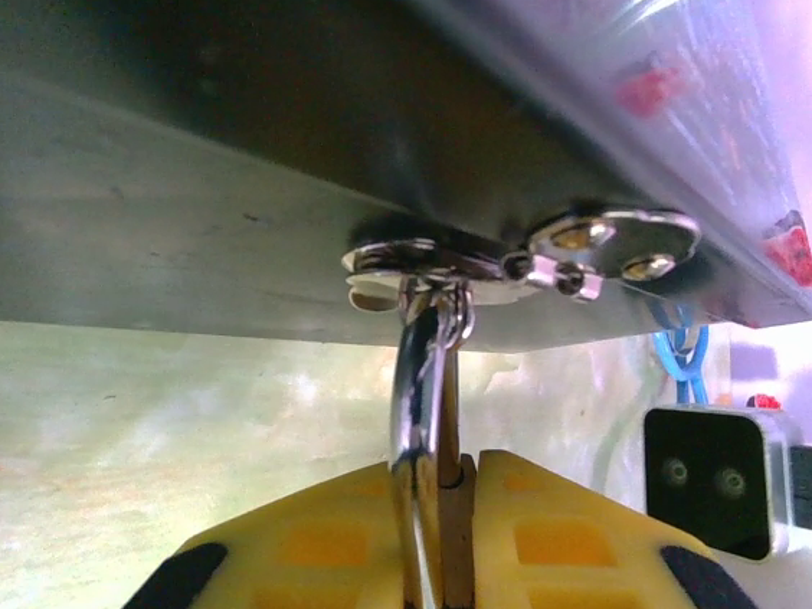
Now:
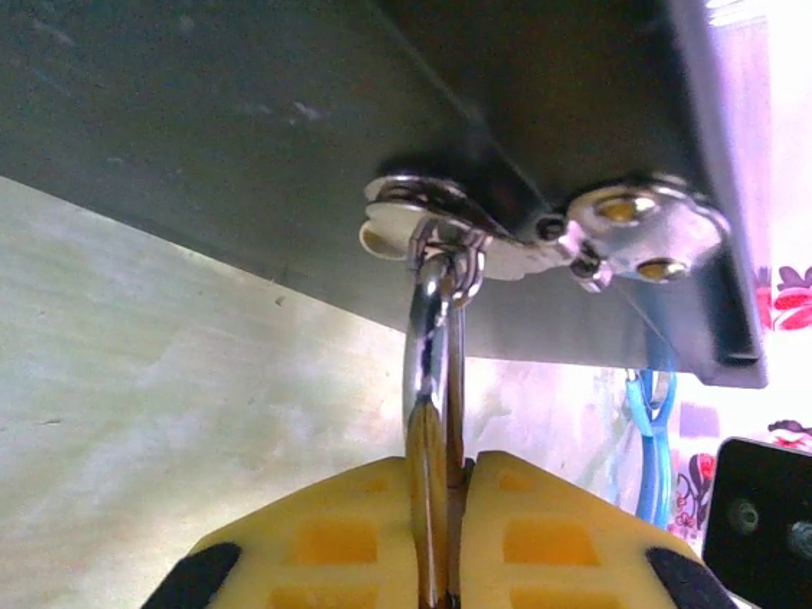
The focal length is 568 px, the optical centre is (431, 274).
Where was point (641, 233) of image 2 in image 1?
moved
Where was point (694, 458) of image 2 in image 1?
[751, 400]
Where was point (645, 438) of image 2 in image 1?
[679, 383]
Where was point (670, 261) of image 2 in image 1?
moved
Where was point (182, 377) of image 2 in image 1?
[202, 359]
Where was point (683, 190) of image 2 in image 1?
moved
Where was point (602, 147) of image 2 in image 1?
moved
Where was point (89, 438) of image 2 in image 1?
[138, 407]
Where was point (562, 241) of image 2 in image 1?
moved
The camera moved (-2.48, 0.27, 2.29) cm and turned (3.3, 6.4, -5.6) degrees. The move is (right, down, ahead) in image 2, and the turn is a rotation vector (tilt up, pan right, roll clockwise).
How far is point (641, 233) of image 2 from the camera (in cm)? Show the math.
In image 1: it moved, so can't triangulate
Estimated depth ≈ 6.3 cm
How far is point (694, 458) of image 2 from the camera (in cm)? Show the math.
In image 1: (751, 400)
Lens distortion: small
Corrected for the turn = (751, 400) rotated by (-3.3, -6.4, 5.6) degrees = (662, 454)
Disparity in x = 662 - 694 = -32 px
Pixels from centre = 662 - 431 = 231 px
Depth = (focal length · move right - pixels from centre · move ahead) / disparity = (568 · (-2.48) - 231 · 2.29) / (-32) = (-1408.64 - 528.99) / (-32) = -1937.63 / (-32) = 60.6 cm
